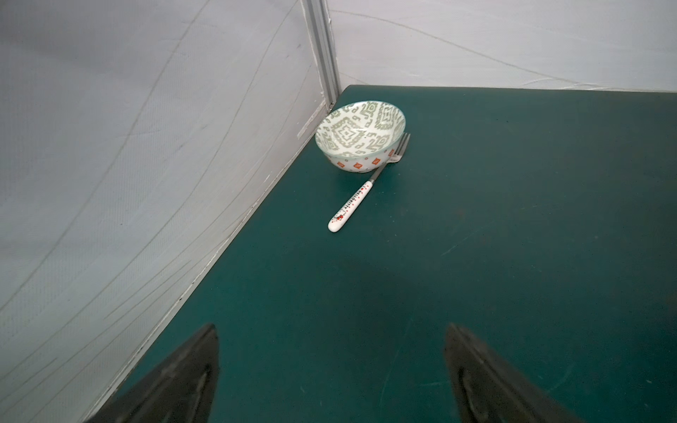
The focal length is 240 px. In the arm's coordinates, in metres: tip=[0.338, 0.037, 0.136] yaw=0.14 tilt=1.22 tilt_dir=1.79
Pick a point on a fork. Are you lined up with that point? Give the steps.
Fork: at (351, 205)
Where the gripper would land if it went straight down: (367, 386)
Gap right in the image ≈ -0.003 m
Gap up in the image ≈ 0.169 m
Image right, in the arm's axes = (cos(yaw), sin(yaw)) = (cos(0.14), sin(0.14)) = (0.990, 0.140)
Image up, in the arm's axes = (-sin(yaw), cos(yaw)) = (-0.140, 0.990)
Move = gap right × image right + gap up × image up = -0.003 × (0.990, 0.140) + 0.169 × (-0.140, 0.990) = (-0.027, 0.167) m
Goal = tip + move = (0.338, 0.037) + (-0.027, 0.167) = (0.311, 0.204) m
Distance to move = √((-0.027)² + 0.167²) = 0.169 m
Lined up (within 0.02 m)? 0.169 ≥ 0.02, so no
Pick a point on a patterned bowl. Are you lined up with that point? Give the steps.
Patterned bowl: at (360, 138)
Where the gripper would land if it went straight down: (367, 386)
Gap right in the image ≈ 0.018 m, after correcting for the viewing angle (in raw pixels, the point is left of the landing spot)
Gap up in the image ≈ 0.297 m
Image right, in the arm's axes = (cos(yaw), sin(yaw)) = (cos(0.14), sin(0.14)) = (0.990, 0.140)
Image up, in the arm's axes = (-sin(yaw), cos(yaw)) = (-0.140, 0.990)
Move = gap right × image right + gap up × image up = 0.018 × (0.990, 0.140) + 0.297 × (-0.140, 0.990) = (-0.024, 0.297) m
Goal = tip + move = (0.338, 0.037) + (-0.024, 0.297) = (0.314, 0.334) m
Distance to move = √((-0.024)² + 0.297²) = 0.298 m
Lined up (within 0.02 m)? 0.298 ≥ 0.02, so no
